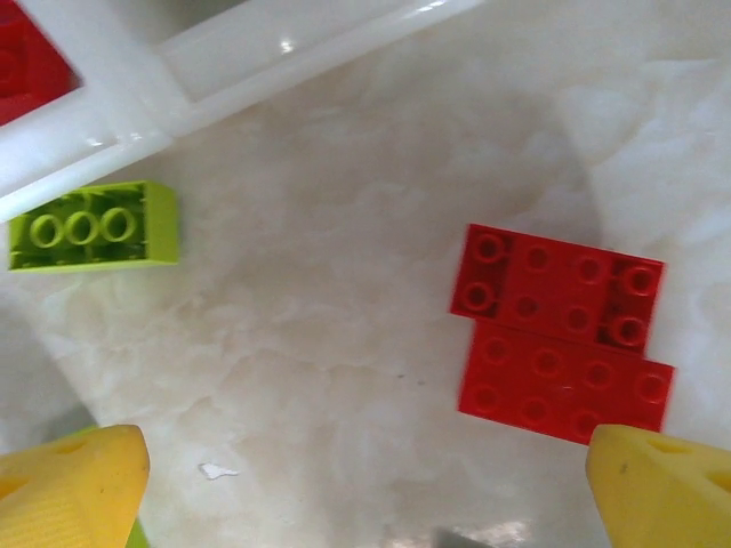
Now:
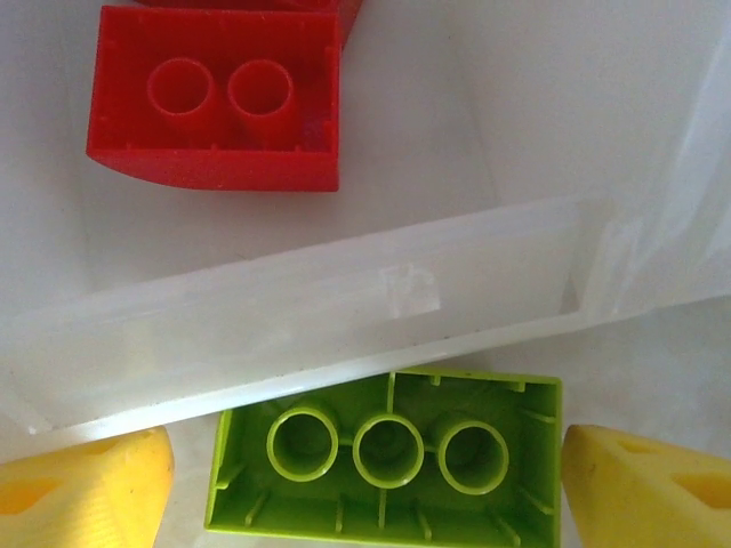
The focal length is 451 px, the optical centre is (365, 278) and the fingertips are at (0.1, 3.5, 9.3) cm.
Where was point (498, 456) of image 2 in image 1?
[129, 222]
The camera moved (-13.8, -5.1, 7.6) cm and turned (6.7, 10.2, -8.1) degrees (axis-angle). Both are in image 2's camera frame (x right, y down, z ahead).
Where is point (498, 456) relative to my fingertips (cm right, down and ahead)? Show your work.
Same point in image 1: (129, 222)
Lens distortion: small
With the camera's turn undone = (129, 222) rotated by (-6.7, -10.2, 8.1) degrees = (27, 229)
Shift in x = 27 - 498 = -471 px
Pixels from centre = 27 - 365 = -338 px
Depth = (focal length * move right - pixels from centre * move ahead) / shift = (451 * (-13.8) - (-338) * 7.6) / (-471) = (-6223.8 - (-2568.8)) / (-471) = -3655 / (-471) = 7.8 cm
Right of the camera = (x - centre x) * depth / focal length = (498 - 365) * 7.8 / 451 = 2.3 cm
Down from the camera = (y - centre y) * depth / focal length = (456 - 278) * 7.8 / 451 = 3.1 cm
Offset = (right, down, depth) - fingertips = (2.3, 3.1, 7.8) - (0.1, 3.5, 9.3) = (2.2, -0.4, -1.5) cm
Between the fingers? maybe
